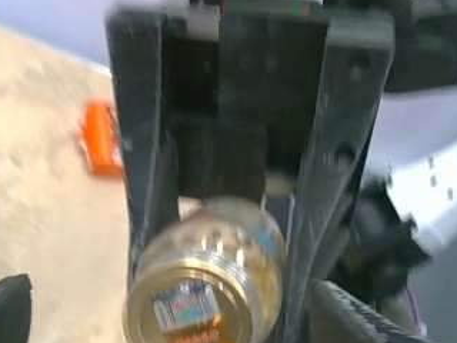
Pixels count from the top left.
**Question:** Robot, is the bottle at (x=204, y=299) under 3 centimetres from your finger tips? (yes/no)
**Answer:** Yes

